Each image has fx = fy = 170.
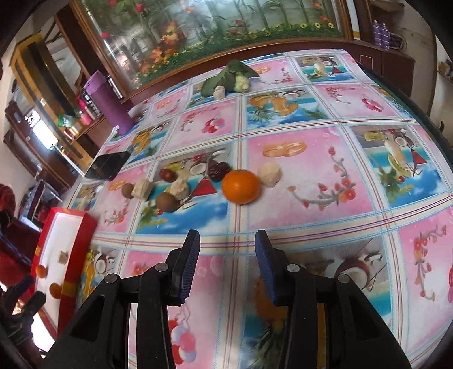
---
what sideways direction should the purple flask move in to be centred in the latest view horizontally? Right.
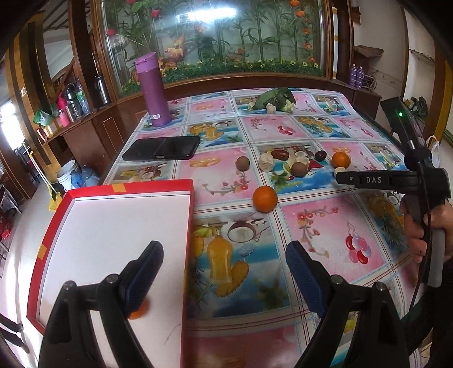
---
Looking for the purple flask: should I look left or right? Left.
